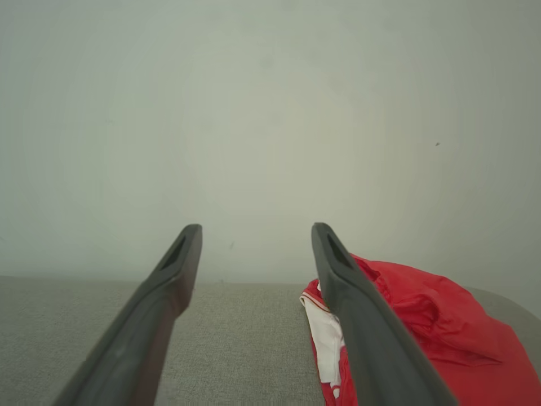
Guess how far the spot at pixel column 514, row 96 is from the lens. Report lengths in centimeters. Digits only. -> 35.1
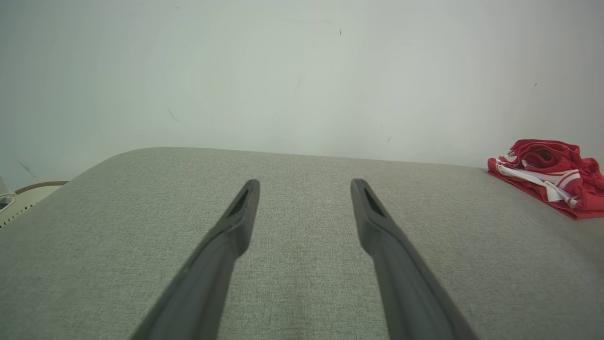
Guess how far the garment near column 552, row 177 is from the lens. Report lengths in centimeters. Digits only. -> 35.6
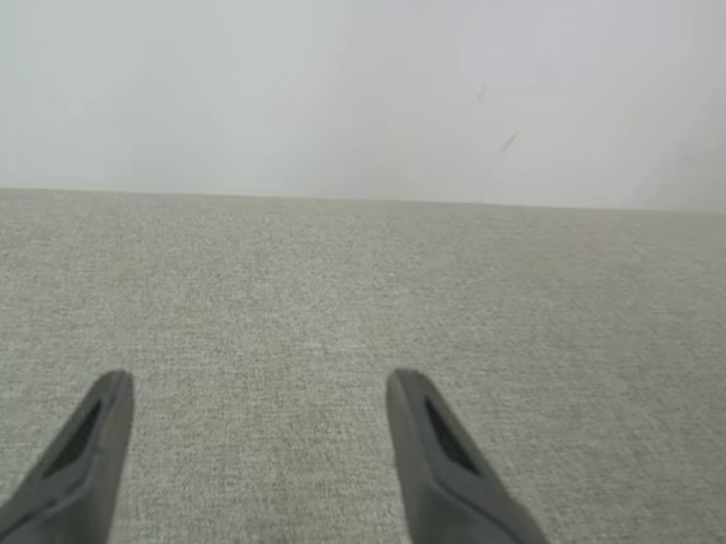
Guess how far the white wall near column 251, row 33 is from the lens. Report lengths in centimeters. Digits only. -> 47.2
